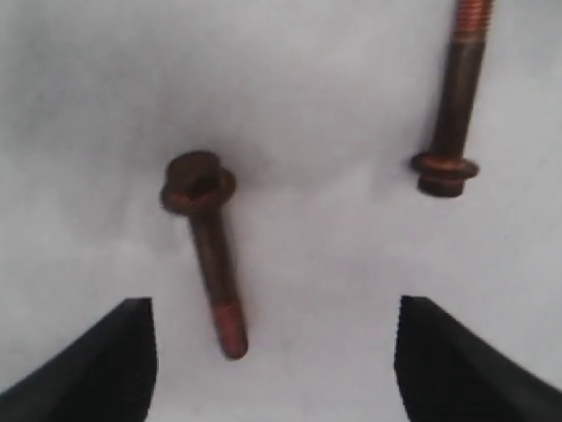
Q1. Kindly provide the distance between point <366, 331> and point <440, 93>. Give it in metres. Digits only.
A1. 0.098

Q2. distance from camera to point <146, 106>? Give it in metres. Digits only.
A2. 0.127

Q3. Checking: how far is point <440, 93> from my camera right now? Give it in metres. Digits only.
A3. 0.154

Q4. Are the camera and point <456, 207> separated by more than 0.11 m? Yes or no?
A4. Yes.

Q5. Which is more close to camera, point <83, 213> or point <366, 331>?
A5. point <83, 213>

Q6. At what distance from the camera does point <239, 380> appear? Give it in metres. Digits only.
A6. 0.193

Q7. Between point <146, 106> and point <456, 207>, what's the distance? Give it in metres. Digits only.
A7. 0.118

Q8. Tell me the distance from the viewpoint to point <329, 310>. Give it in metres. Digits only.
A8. 0.189

